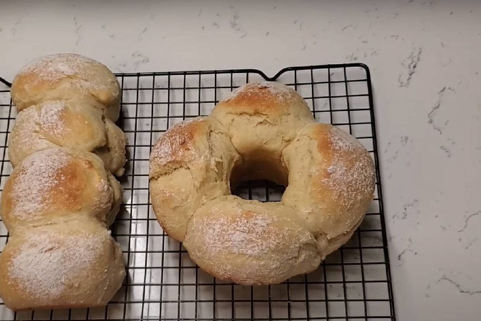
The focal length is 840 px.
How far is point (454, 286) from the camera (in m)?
0.693
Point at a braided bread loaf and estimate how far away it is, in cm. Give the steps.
Location: (62, 188)
Endpoints: (55, 307), (69, 54)
Apparent size = √((69 − 55)² + (307 − 54)²) = 253 px
Actual size ≈ 20.4 cm
Distance = focal length × actual size / apparent size = 840 × 20.4 / 253 = 67.7 cm
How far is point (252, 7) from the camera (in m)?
0.844
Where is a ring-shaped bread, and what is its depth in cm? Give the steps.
Location: (261, 154)
Endpoints: (149, 186), (372, 186)
Apparent size = 372 − 149 = 223 px
Actual size ≈ 17.7 cm
Distance = focal length × actual size / apparent size = 840 × 17.7 / 223 = 66.7 cm
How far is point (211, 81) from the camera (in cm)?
79.9
